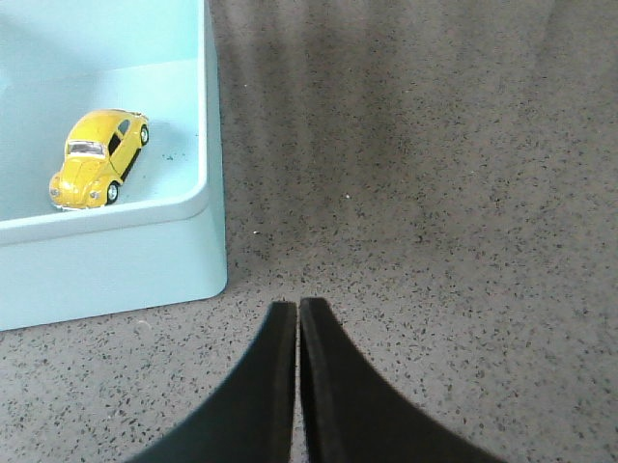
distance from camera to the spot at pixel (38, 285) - 26.7 centimetres
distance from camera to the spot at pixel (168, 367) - 28.1 centimetres
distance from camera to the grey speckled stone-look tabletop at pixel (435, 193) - 36.0 centimetres
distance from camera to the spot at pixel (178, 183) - 38.3 centimetres
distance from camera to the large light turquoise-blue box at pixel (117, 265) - 26.3 centimetres
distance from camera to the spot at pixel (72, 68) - 49.6 centimetres
